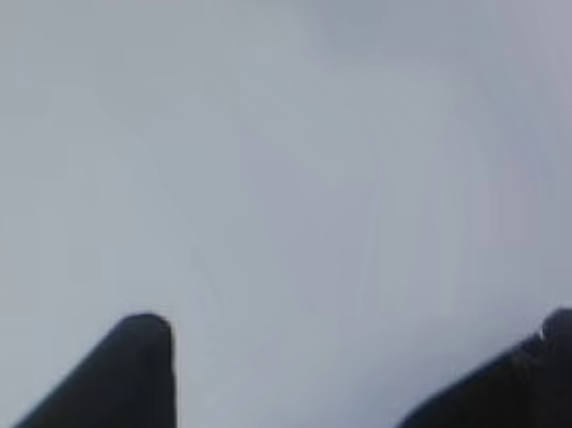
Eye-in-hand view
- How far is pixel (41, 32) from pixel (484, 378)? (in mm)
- Approx. 185 mm.
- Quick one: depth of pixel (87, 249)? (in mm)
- Approx. 340 mm.
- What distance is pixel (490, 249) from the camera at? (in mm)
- Approx. 349 mm.
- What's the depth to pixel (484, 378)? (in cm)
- Approx. 34.7 cm.
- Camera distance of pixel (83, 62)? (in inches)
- Approx. 13.5 in.
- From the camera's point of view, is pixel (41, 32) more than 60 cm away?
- Nope.
